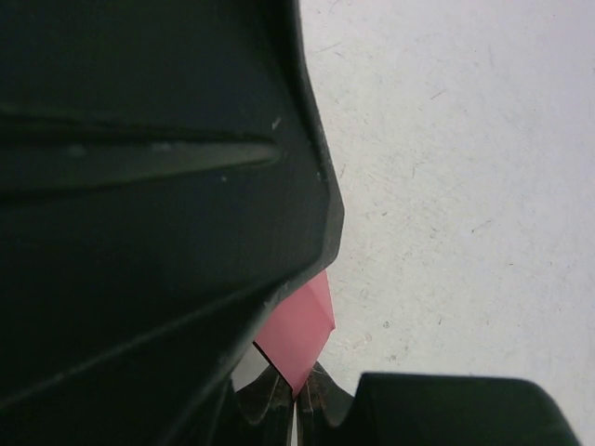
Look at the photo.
Q1. Depth to the surface at x=438, y=242, please.
a. 22.5 cm b. 14.4 cm
A1. a

Q2. The surface at x=524, y=279 is how far from the camera?
a. 24.7 cm b. 42.7 cm
A2. a

Q3. How far is the surface at x=469, y=95 from where the picture was taken?
a. 27.2 cm b. 12.6 cm c. 59.1 cm
A3. a

Q4. What distance separates the surface at x=406, y=340 from the camera?
a. 10.1 cm b. 20.0 cm
A4. b

Q5. Is the surface at x=422, y=349 or the surface at x=590, y=329 the nearer one?
a. the surface at x=590, y=329 b. the surface at x=422, y=349
A5. b

Q6. Please tell me the depth of the surface at x=471, y=15 as seen from the camera.
a. 29.9 cm b. 14.2 cm
A6. a

